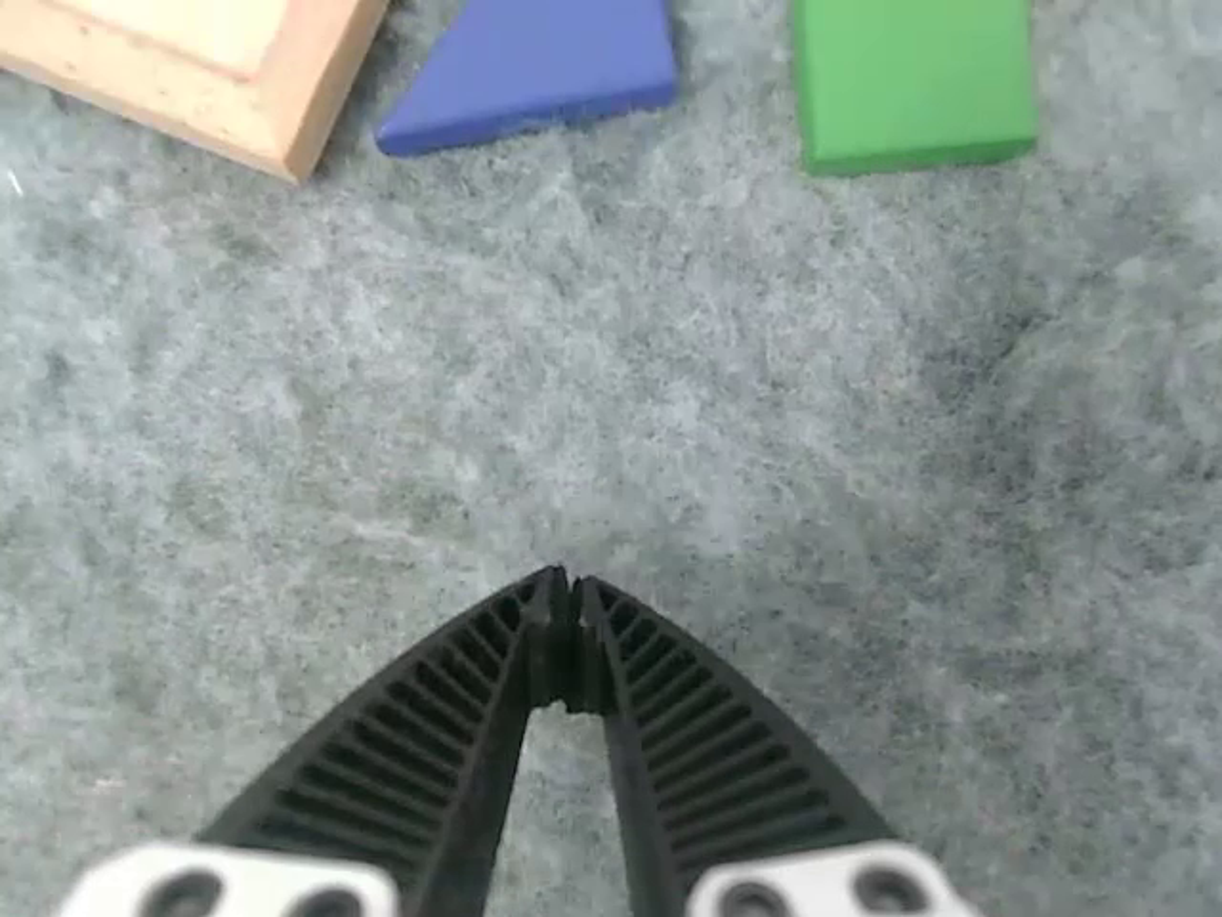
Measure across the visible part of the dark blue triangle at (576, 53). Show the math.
Physical size: about 4.1 cm
Opposite edges: (413, 83), (673, 36)
Apparent size = sqrt((673 - 413)^2 + (83 - 36)^2) = 264 px
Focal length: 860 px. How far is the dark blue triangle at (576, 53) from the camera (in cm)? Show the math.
Depth = focal length * physical size / apparent size = 860 * 4.1 / 264 = 13.4 cm
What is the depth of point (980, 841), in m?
0.134
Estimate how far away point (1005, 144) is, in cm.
13.9
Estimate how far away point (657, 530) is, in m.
0.137
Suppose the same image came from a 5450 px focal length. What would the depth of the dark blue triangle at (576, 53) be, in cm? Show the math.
Depth = focal length * physical size / apparent size = 5450 * 4.1 / 264 = 84.6 cm
